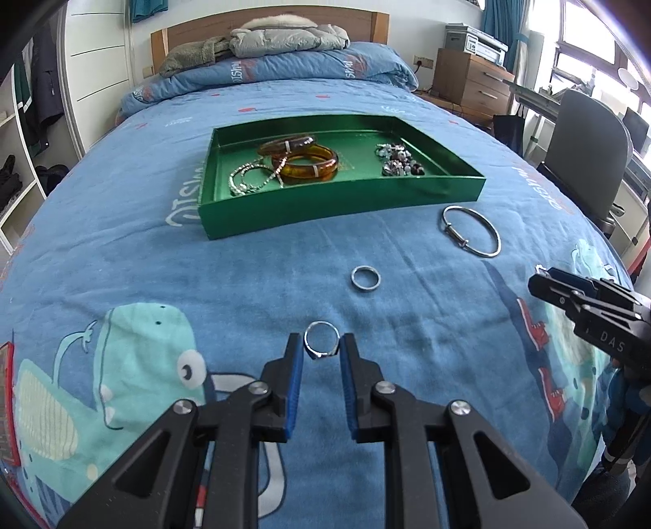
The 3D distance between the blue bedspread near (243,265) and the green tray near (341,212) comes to 9.5 cm.
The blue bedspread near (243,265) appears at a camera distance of 17.8 cm.
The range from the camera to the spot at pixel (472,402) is 12.0 cm.
